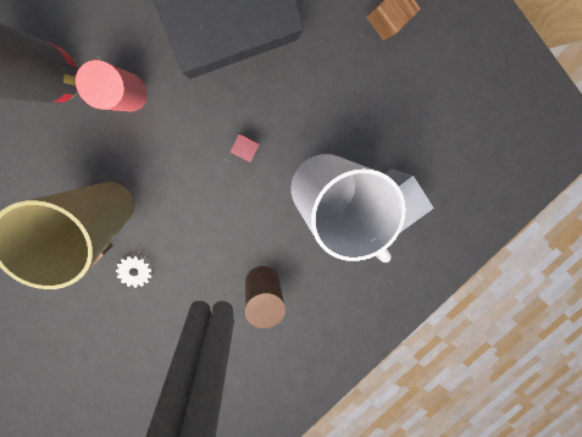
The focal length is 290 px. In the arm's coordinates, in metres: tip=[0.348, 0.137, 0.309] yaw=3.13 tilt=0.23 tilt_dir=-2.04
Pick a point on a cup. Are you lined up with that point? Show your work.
Cup: pixel (56, 239)
Spot straight below the gripper: (234, 185)
Error right in the picture: about -0.158 m
Error up in the picture: about -0.034 m
Picture right, in the arm's axes = (cos(yaw), sin(yaw)) = (cos(3.13), sin(3.13)) = (-1.000, 0.012)
Picture up, in the arm's axes = (-sin(yaw), cos(yaw)) = (-0.012, -1.000)
Move = error right * picture right + error up * picture up = -0.158 * (-1.000, 0.012) + (-0.034) * (-0.012, -1.000) = (0.158, 0.032) m
Goal = tip + move = (0.348, 0.137) + (0.158, 0.032) = (0.506, 0.169) m
Length of the move = sqrt(0.158^2 + 0.032^2) = 0.161 m
Lined up (within 0.02 m)? 0.161 >= 0.02, so no
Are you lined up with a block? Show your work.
Block: pixel (244, 148)
Spot straight below the gripper: (234, 185)
Error right in the picture: about 0.013 m
Error up in the picture: about 0.043 m
Picture right, in the arm's axes = (cos(yaw), sin(yaw)) = (cos(3.13), sin(3.13)) = (-1.000, 0.012)
Picture up, in the arm's axes = (-sin(yaw), cos(yaw)) = (-0.012, -1.000)
Move = error right * picture right + error up * picture up = 0.013 * (-1.000, 0.012) + 0.043 * (-0.012, -1.000) = (-0.014, -0.043) m
Goal = tip + move = (0.348, 0.137) + (-0.014, -0.043) = (0.334, 0.094) m
Length of the move = sqrt((-0.014)^2 + (-0.043)^2) = 0.045 m
Lined up (within 0.02 m)? 0.045 >= 0.02, so no
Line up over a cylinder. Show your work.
Cylinder: pixel (264, 298)
Spot straight below the gripper: (234, 185)
Error right in the picture: about 0.029 m
Error up in the picture: about -0.107 m
Picture right, in the arm's axes = (cos(yaw), sin(yaw)) = (cos(3.13), sin(3.13)) = (-1.000, 0.012)
Picture up, in the arm's axes = (-sin(yaw), cos(yaw)) = (-0.012, -1.000)
Move = error right * picture right + error up * picture up = 0.029 * (-1.000, 0.012) + (-0.107) * (-0.012, -1.000) = (-0.028, 0.107) m
Goal = tip + move = (0.348, 0.137) + (-0.028, 0.107) = (0.320, 0.244) m
Length of the move = sqrt((-0.028)^2 + 0.107^2) = 0.111 m
Already lined up (within 0.02 m)? 0.111 >= 0.02, so no
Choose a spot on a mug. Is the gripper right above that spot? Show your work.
Mug: pixel (348, 206)
Spot straight below the gripper: (234, 185)
Error right in the picture: about 0.130 m
Error up in the picture: about -0.025 m
Picture right, in the arm's axes = (cos(yaw), sin(yaw)) = (cos(3.13), sin(3.13)) = (-1.000, 0.012)
Picture up, in the arm's axes = (-sin(yaw), cos(yaw)) = (-0.012, -1.000)
Move = error right * picture right + error up * picture up = 0.130 * (-1.000, 0.012) + (-0.025) * (-0.012, -1.000) = (-0.130, 0.027) m
Goal = tip + move = (0.348, 0.137) + (-0.130, 0.027) = (0.218, 0.164) m
Length of the move = sqrt((-0.130)^2 + 0.027^2) = 0.133 m
Lined up (within 0.02 m)? 0.133 >= 0.02, so no
